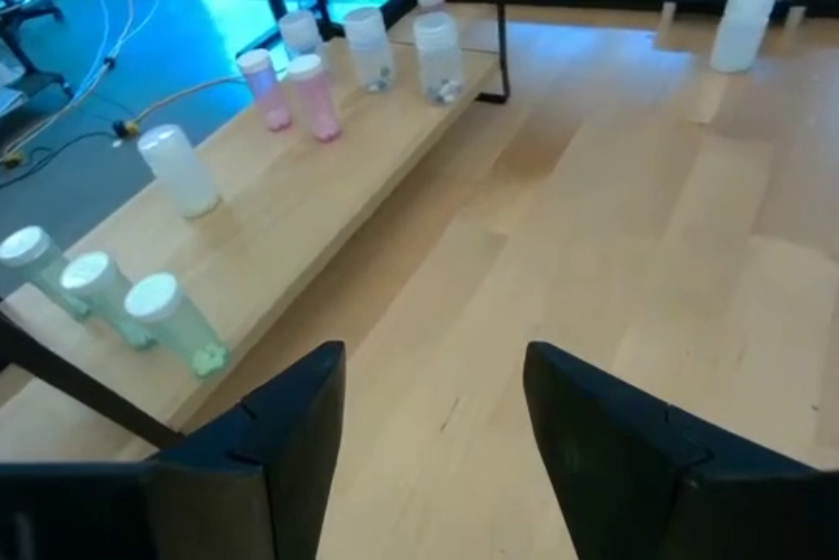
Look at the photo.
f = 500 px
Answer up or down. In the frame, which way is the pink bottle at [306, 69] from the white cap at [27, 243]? up
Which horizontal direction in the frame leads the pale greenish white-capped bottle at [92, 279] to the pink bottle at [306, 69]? right
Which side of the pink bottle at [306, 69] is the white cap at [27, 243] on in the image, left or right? left
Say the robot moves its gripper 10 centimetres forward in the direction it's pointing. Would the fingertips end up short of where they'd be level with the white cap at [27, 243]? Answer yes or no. yes
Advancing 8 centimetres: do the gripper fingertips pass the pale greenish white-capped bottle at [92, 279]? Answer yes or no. no
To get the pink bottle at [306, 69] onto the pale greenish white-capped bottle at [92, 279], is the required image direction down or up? down
